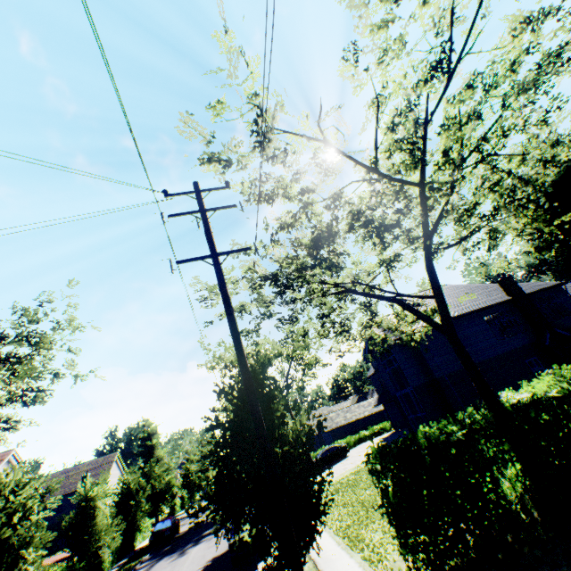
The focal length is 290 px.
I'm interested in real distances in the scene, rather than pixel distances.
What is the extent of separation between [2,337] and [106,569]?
2027 cm

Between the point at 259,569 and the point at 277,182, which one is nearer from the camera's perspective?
the point at 277,182

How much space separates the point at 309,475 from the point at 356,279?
9149 mm

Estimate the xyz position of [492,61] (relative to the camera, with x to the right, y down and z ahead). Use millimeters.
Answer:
(6816, -7405, 9422)

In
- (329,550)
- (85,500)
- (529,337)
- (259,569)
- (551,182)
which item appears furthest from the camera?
(551,182)

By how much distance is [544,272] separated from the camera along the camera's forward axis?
6372cm

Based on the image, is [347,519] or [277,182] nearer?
[277,182]

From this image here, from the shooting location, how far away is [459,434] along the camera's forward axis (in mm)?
7688

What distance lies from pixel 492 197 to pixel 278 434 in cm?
1011

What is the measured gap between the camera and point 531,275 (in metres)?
64.2

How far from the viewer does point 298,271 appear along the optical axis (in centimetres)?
1075

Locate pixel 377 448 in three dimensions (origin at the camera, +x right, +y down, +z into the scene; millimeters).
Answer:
(2562, 4518, 7922)

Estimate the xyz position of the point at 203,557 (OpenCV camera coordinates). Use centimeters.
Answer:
(-489, 1627, 1709)

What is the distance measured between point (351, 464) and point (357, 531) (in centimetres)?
1498

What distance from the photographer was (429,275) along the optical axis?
37.4 ft

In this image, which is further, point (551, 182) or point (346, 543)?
point (551, 182)

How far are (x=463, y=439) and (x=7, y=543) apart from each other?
55.7 ft

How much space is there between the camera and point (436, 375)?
19.0 metres

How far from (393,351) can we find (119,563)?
95.1ft

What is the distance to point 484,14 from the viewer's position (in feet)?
28.1

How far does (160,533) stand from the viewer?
83.5 feet

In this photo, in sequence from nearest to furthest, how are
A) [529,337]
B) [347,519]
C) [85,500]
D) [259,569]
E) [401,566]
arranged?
[401,566]
[259,569]
[347,519]
[85,500]
[529,337]

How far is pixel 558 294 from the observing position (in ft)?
77.6
